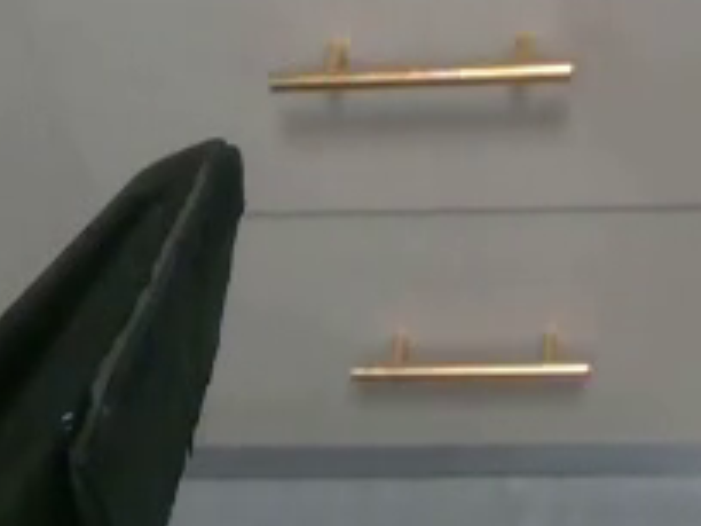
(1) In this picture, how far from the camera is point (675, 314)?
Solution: It's roughly 722 millimetres from the lens.
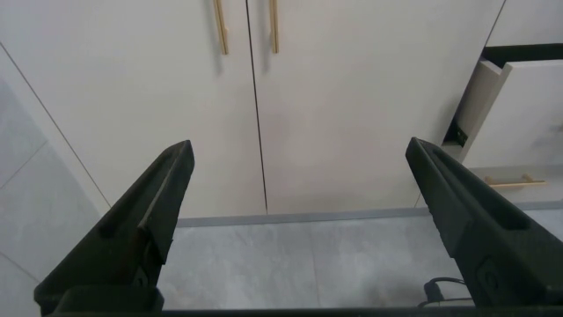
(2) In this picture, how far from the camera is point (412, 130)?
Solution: It's roughly 628 millimetres from the lens.
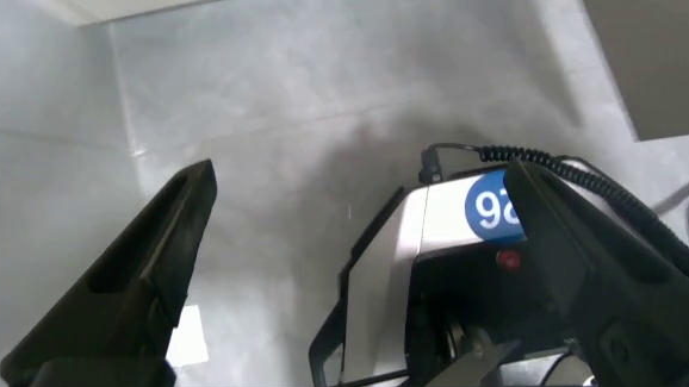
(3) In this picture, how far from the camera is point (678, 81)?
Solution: It's roughly 545 millimetres from the lens.
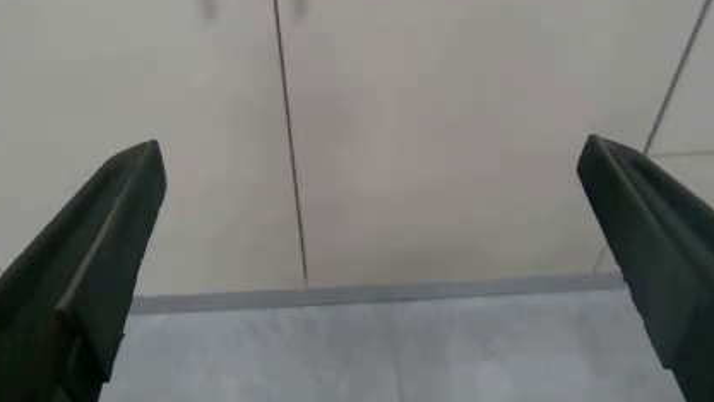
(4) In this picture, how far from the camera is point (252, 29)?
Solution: It's roughly 533 millimetres from the lens.
